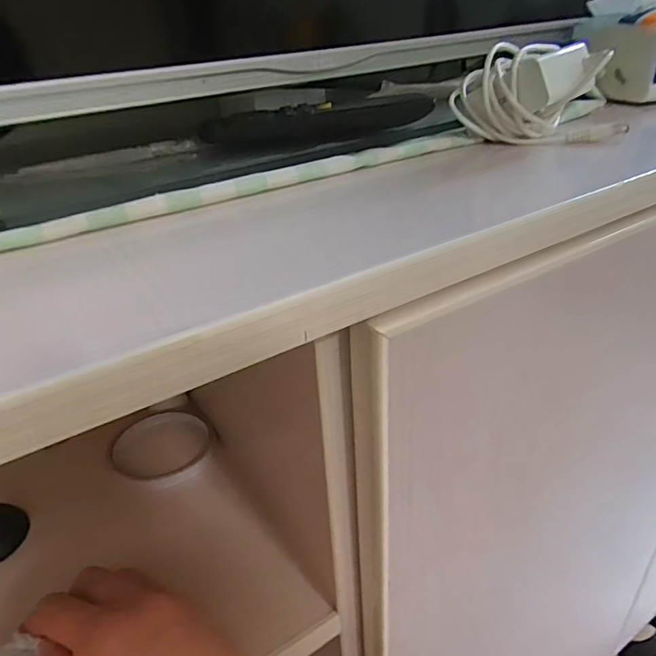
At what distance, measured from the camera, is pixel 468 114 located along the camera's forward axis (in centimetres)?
34.2

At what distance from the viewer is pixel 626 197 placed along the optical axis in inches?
10.14

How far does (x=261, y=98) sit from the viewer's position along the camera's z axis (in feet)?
1.235

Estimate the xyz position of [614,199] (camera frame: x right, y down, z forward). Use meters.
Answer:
(0.138, -0.062, 0.254)

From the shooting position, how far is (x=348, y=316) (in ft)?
0.626

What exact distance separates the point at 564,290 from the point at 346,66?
291mm

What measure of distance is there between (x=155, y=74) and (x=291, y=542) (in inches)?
11.85

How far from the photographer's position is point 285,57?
13.10 inches

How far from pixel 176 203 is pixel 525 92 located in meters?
0.213

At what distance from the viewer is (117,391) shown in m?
0.152

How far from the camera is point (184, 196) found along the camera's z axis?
263 millimetres

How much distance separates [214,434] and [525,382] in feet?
1.152

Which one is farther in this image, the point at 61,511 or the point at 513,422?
the point at 513,422

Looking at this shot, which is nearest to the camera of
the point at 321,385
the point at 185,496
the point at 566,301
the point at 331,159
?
the point at 321,385

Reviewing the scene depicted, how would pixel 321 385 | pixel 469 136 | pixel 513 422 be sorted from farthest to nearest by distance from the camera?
pixel 513 422 → pixel 469 136 → pixel 321 385

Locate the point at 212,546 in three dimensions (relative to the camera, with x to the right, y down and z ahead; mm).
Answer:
(-80, 151, 365)

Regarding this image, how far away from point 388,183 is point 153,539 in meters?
0.293

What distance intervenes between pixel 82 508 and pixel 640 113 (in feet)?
1.739

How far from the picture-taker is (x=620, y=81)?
429 mm

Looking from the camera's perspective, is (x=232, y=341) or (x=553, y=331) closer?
(x=232, y=341)

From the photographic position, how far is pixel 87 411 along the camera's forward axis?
148mm

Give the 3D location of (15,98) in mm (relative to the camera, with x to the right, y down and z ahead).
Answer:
(-154, -113, 259)

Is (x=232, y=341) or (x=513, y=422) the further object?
(x=513, y=422)
